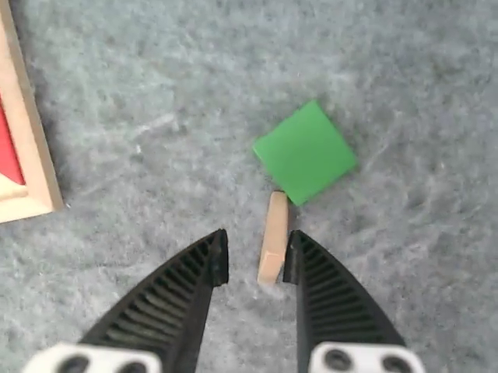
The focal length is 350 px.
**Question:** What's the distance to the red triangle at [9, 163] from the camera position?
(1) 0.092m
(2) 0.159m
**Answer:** 2

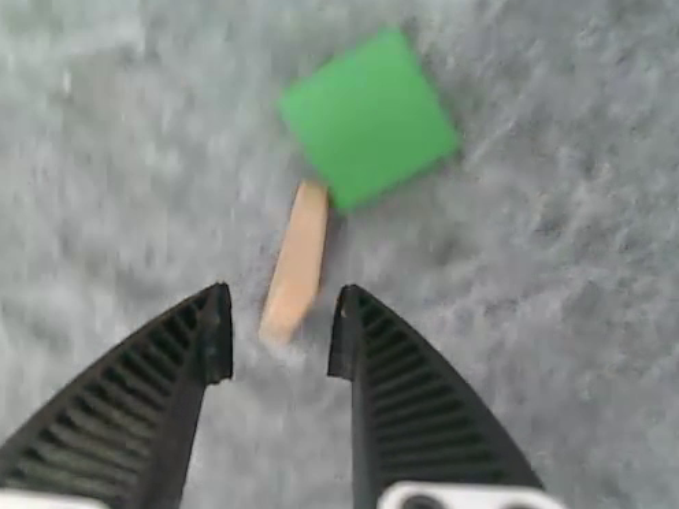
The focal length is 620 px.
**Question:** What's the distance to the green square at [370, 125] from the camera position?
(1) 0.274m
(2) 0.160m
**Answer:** 2

